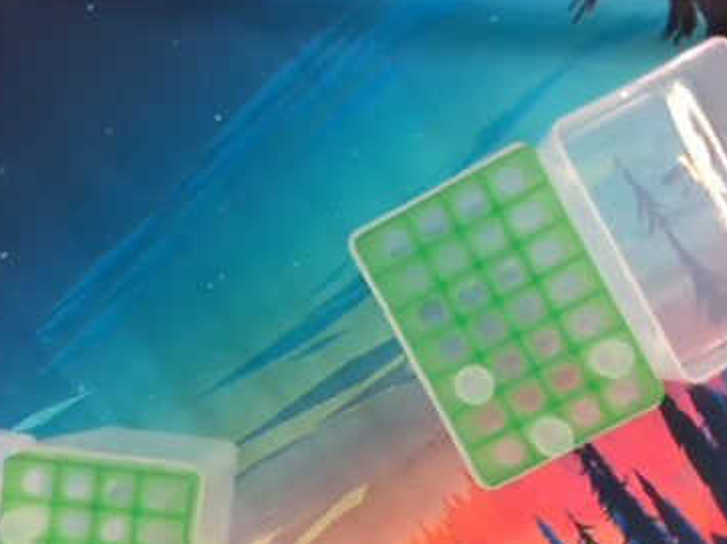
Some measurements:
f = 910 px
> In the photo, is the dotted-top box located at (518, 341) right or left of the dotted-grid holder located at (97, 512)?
right
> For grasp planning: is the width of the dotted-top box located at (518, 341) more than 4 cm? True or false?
true
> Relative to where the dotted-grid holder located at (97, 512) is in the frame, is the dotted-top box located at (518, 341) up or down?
up
